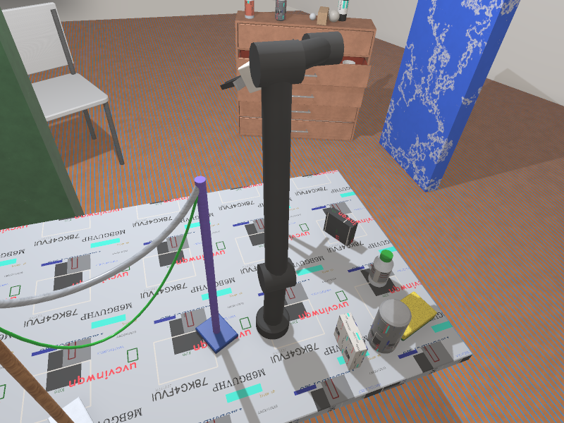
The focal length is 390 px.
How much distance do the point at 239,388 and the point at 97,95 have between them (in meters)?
1.954

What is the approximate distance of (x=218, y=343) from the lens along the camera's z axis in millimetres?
832

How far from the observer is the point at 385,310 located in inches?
31.23

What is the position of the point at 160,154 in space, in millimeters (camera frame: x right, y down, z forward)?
(-810, -383, 2568)

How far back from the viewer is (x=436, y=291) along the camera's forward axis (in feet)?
6.193

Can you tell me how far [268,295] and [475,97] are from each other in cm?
179.6

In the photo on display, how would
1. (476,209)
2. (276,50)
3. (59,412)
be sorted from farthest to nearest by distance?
(476,209), (59,412), (276,50)

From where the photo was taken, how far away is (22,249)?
1003 mm

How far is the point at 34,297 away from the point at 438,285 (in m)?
1.826

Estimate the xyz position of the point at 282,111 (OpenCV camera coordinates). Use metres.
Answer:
(0.001, -0.142, 0.548)

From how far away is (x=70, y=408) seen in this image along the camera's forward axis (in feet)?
2.367

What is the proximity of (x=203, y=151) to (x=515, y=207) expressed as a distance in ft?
6.659

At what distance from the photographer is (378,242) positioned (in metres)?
1.097

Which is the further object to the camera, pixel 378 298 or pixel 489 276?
pixel 489 276

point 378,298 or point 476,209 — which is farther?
point 476,209

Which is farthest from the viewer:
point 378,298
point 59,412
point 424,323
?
point 378,298

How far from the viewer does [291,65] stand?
510mm

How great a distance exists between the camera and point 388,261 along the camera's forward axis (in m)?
0.931

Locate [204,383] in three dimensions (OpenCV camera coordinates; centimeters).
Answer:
(-15.9, 34.9, 78.5)

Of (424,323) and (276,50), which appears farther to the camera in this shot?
(424,323)

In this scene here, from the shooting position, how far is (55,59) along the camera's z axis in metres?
2.224

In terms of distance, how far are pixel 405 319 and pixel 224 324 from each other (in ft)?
1.282

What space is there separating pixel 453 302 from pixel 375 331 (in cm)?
121.1
